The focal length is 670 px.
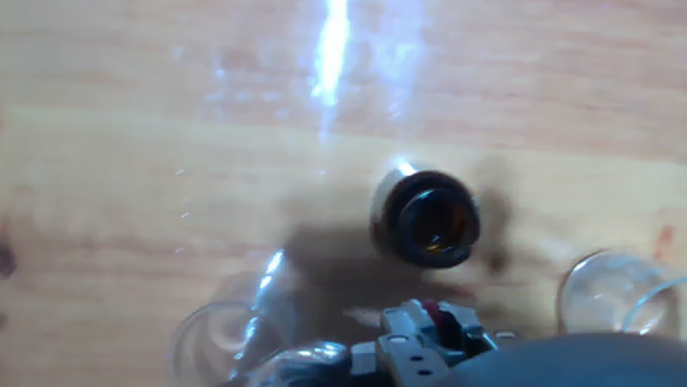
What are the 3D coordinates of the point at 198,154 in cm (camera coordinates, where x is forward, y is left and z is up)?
(44.5, 9.7, 2.6)

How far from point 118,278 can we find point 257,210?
10.6cm

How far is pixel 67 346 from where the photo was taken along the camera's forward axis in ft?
1.49

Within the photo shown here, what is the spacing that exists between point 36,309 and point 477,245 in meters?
0.30

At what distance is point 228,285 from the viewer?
454mm

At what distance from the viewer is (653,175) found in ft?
1.49

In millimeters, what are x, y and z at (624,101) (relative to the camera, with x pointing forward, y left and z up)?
(448, -184, 61)

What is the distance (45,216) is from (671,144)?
0.42m

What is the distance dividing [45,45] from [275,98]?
157 mm

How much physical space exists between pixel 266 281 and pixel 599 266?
222mm

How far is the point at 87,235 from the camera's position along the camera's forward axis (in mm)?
448

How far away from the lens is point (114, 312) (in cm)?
45.4

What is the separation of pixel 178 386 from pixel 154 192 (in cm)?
13.4

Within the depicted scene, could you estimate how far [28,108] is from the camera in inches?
17.28

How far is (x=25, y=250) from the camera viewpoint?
44.8 centimetres

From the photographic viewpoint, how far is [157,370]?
458 millimetres

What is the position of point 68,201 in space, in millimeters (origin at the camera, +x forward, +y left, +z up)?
(446, 186, -6)

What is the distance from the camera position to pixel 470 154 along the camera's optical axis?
45.0 cm
